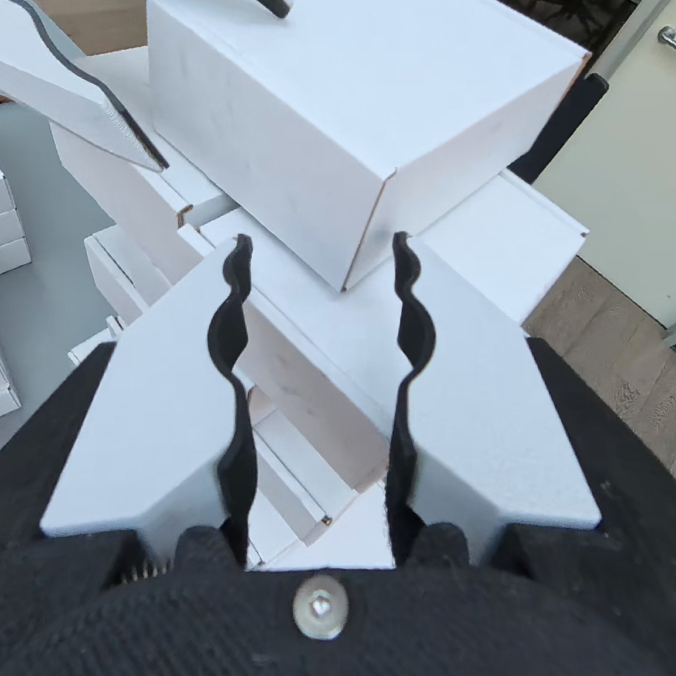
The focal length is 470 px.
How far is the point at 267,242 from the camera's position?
16.6cm

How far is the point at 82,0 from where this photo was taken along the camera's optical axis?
7.055ft

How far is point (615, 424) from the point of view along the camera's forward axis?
78 millimetres

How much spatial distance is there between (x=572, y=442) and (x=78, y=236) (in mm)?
771

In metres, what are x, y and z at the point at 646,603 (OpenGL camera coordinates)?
(0.035, -0.029, -0.059)

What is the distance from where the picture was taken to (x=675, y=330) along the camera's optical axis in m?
2.067

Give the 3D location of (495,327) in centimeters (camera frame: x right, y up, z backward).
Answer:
(3.2, 0.4, -9.6)

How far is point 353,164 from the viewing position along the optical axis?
0.396 ft

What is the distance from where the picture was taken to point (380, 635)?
0.053 m

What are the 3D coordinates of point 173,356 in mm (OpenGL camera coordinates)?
(-31, -2, -90)

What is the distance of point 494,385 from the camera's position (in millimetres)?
85

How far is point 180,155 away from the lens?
174 millimetres

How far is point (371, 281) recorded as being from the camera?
168 mm
